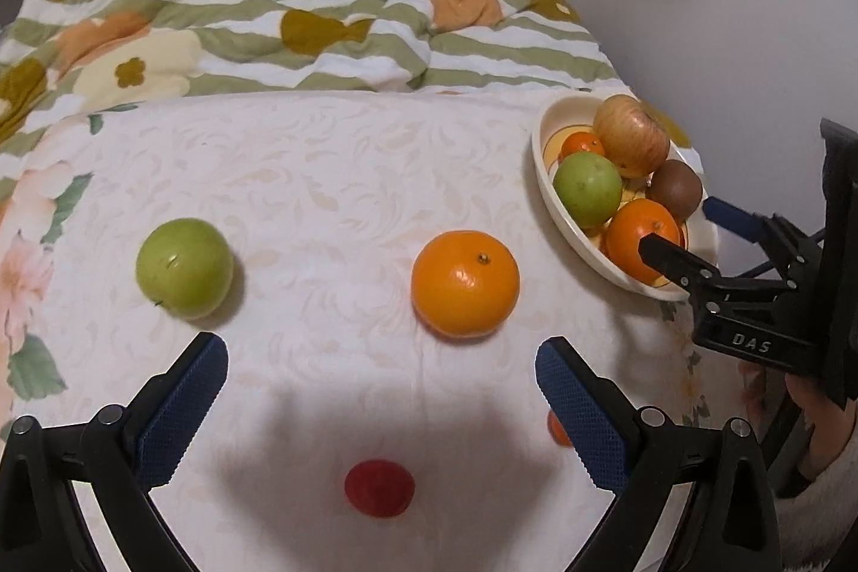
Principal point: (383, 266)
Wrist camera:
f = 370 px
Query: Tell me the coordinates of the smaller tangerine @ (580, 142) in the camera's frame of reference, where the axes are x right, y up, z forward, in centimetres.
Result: (14.9, 6.8, 24.6)
